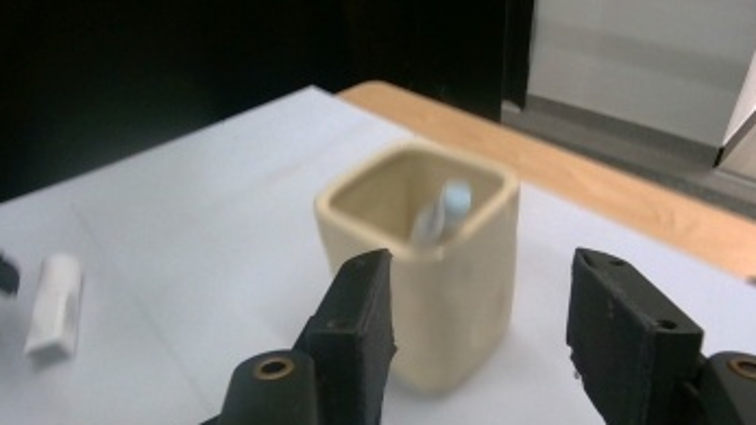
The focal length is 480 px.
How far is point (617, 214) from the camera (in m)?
0.409
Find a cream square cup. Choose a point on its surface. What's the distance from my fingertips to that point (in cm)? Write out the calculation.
Where the fingertips would meet: at (476, 288), depth ≈ 11.2 cm
Cream square cup: at (452, 275), depth ≈ 20.3 cm
Ahead = object depth - fingertip depth = 20.3 - 11.2 = 9.1 cm
Right of the fingertips ≈ -0.3 cm
Down from the fingertips ≈ 0.0 cm
Total distance = √(ahead² + right² + down²) = √(9.1² + (-0.3)² + 0.0²) = 9.1 cm
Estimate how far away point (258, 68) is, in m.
1.212
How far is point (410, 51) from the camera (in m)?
1.464
